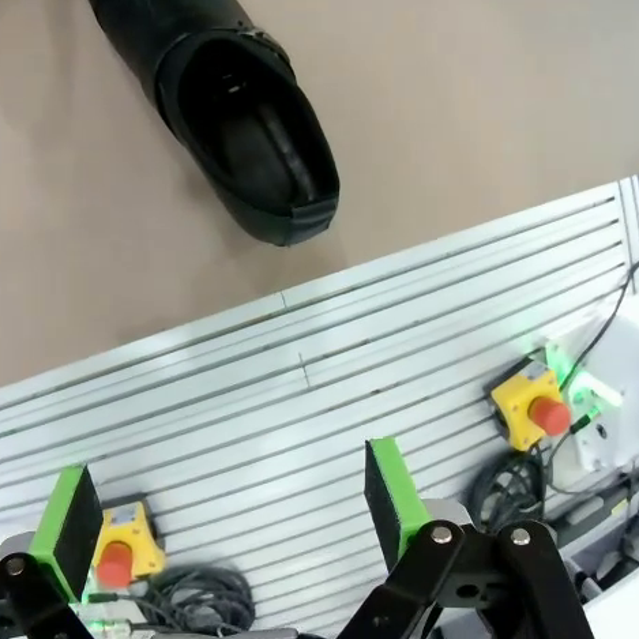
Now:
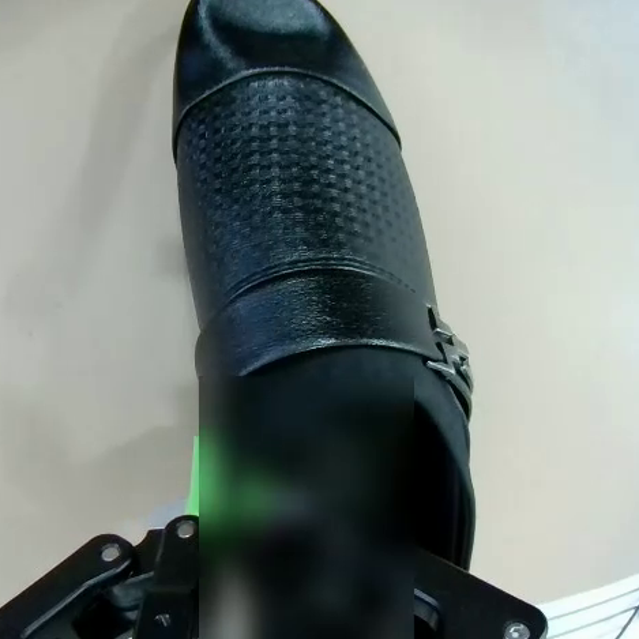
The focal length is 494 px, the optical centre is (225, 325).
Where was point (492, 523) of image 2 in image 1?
[389, 163]
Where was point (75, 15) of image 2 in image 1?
out of view
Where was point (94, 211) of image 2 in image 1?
[71, 73]
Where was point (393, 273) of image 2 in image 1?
[208, 12]
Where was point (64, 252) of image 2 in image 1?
[63, 100]
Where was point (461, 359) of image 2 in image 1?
[260, 32]
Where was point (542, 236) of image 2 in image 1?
out of view
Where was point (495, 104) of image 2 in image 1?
out of view
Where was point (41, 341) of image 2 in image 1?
[67, 151]
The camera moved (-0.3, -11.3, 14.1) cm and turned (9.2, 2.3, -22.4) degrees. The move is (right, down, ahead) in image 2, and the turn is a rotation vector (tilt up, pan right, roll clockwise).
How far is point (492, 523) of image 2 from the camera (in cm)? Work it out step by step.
Same point in image 1: (389, 163)
Lens distortion: too large to triangulate
Estimated depth ≈ 21.2 cm
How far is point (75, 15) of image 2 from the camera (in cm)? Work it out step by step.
Same point in image 1: out of view, so can't triangulate
Estimated depth ≈ 18.5 cm
